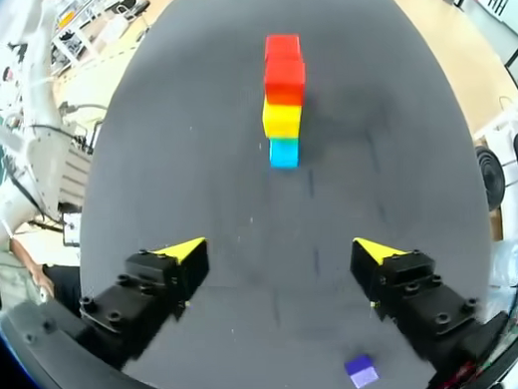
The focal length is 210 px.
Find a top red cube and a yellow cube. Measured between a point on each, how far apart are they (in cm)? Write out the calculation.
Top red cube: pixel (282, 47), depth ≈ 16.0 cm
Yellow cube: pixel (282, 119), depth ≈ 17.1 cm
Gap across the image ≈ 6.3 cm
Depth gap = 17.1 − 16.0 = 1.1 cm
Distance = √(gap across the image² + depth gap²) = √(6.3² + 1.1²) = 6.4 cm
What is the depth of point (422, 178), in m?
0.239
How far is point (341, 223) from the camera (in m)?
0.225
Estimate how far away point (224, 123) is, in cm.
27.0
